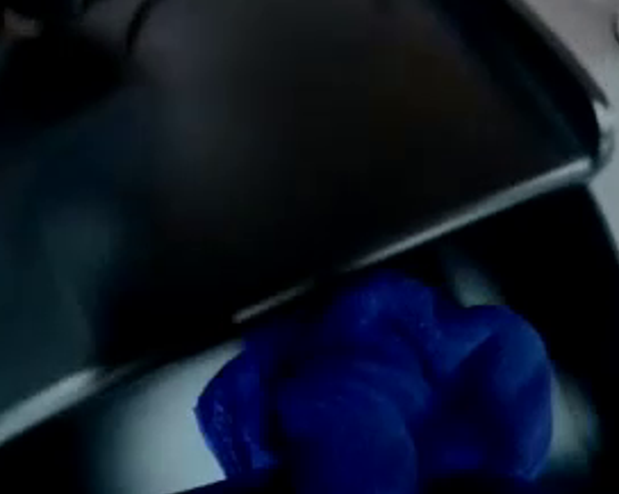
When the spot at pixel (563, 413) and the spot at pixel (535, 89) are compared by distance to the camera, the closer is the spot at pixel (535, 89).
Measured from the camera, the farther of the spot at pixel (617, 114) and the spot at pixel (531, 199) is the spot at pixel (617, 114).
The spot at pixel (485, 176) has a depth from the camera of 78 mm.
The spot at pixel (394, 242) sits 79 mm from the camera.
The estimated depth of the spot at pixel (508, 124) from the camera is 82 mm.
Going straight from the spot at pixel (617, 114) to the spot at pixel (535, 89) covers 165 mm.
